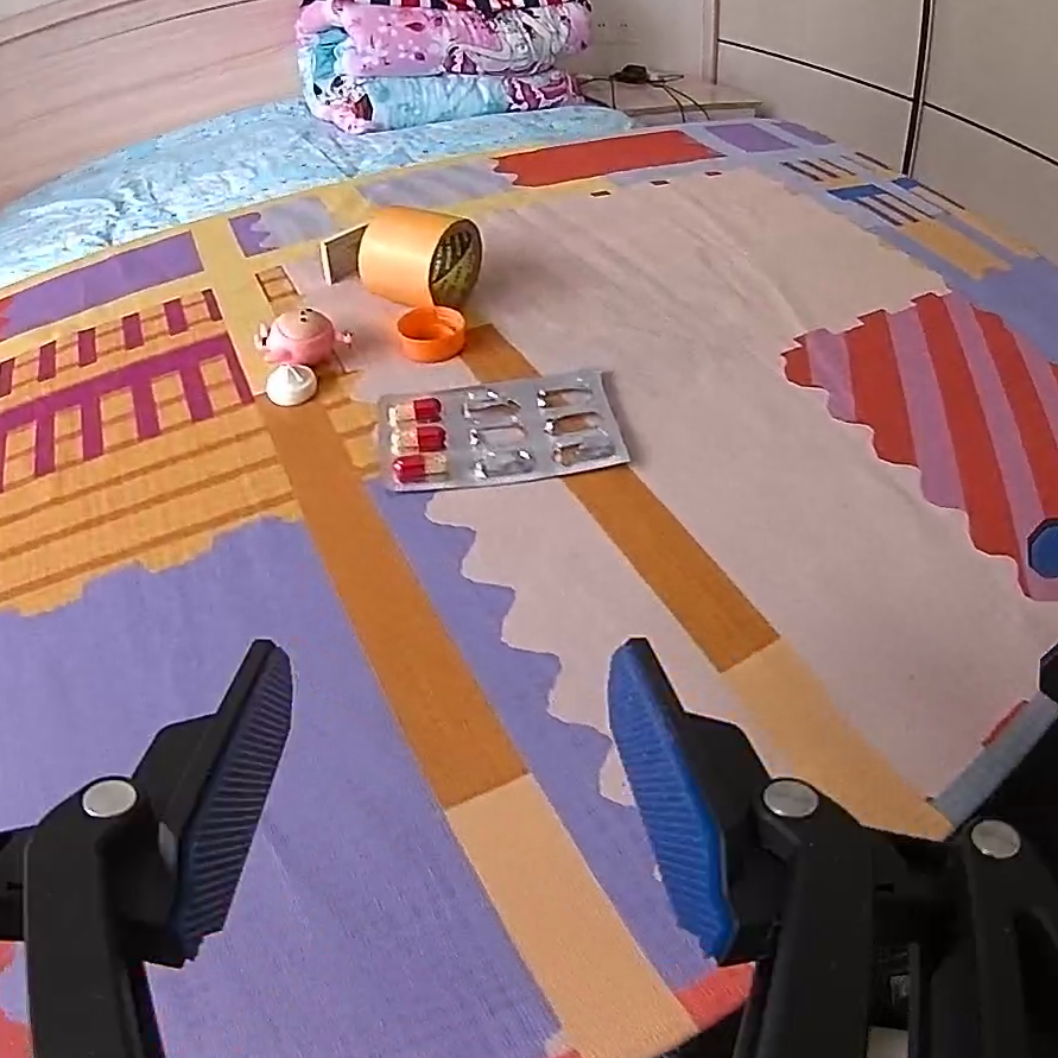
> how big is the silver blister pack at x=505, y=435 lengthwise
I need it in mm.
91 mm
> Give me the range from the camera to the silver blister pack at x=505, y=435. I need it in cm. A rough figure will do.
28 cm
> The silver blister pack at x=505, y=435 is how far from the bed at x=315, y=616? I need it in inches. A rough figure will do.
4 in
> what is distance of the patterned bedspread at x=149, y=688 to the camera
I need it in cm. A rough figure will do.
20 cm
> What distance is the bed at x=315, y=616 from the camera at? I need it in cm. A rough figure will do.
22 cm
